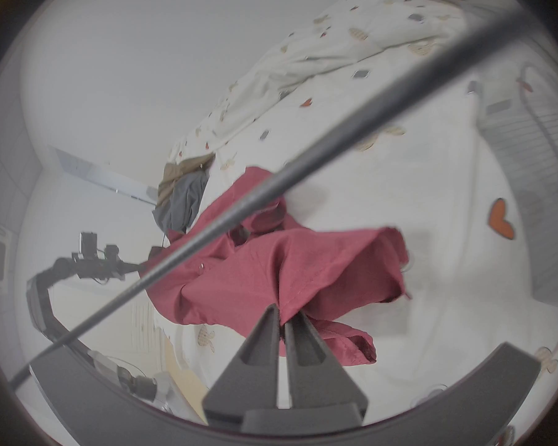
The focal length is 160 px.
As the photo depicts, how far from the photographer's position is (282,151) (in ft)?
1.070

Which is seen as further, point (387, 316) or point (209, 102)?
point (209, 102)

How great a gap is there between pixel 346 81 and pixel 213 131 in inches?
26.65

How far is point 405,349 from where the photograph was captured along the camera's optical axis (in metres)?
0.104

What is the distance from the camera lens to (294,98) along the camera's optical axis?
365mm

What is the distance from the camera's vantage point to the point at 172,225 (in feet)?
1.906

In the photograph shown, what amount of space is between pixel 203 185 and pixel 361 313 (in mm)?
659

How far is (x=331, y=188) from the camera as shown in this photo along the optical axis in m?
0.220

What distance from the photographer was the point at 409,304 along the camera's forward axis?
0.118 m

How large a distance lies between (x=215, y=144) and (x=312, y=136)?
0.638 metres

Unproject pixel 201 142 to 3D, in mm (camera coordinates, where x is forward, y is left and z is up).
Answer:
(848, 469, 480)

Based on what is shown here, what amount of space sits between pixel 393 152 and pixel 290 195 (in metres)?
0.171

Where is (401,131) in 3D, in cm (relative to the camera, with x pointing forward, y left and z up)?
(16.2, -16.3, 12.3)

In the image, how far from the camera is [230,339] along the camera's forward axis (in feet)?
0.907

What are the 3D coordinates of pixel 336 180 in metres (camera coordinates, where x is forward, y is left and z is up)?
(0.218, -0.082, 0.061)

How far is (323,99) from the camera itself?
0.284m

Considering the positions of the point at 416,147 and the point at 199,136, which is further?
the point at 199,136

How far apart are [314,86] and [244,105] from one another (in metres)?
0.285

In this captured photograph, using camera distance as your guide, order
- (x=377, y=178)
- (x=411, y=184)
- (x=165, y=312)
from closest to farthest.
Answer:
(x=411, y=184) < (x=377, y=178) < (x=165, y=312)

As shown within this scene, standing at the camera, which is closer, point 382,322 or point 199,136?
point 382,322

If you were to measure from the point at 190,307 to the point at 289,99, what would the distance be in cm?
55.8

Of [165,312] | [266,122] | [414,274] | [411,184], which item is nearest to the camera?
[414,274]

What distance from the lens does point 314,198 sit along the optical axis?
236mm
